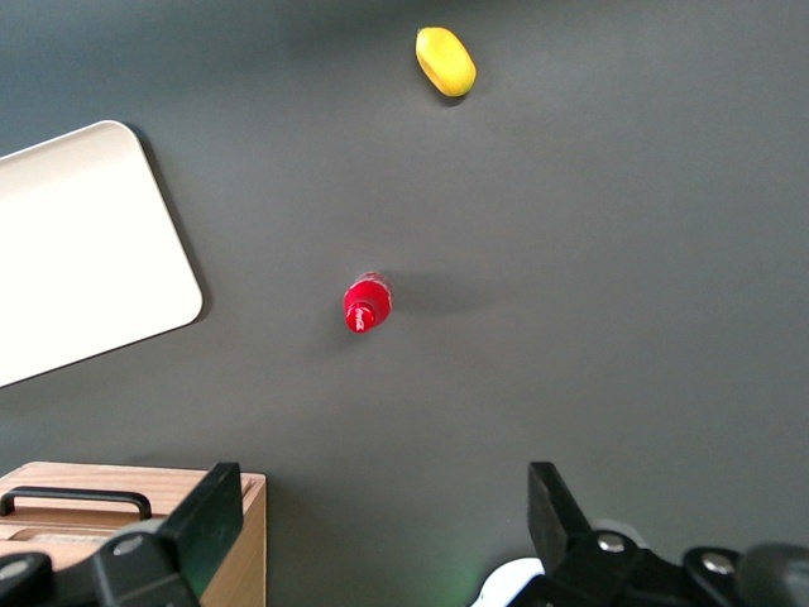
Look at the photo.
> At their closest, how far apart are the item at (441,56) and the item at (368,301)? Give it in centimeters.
22.7
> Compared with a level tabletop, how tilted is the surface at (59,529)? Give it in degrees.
78
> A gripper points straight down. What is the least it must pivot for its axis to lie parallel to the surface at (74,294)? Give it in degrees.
90
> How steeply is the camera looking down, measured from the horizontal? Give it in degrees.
80
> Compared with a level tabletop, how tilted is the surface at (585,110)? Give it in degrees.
0
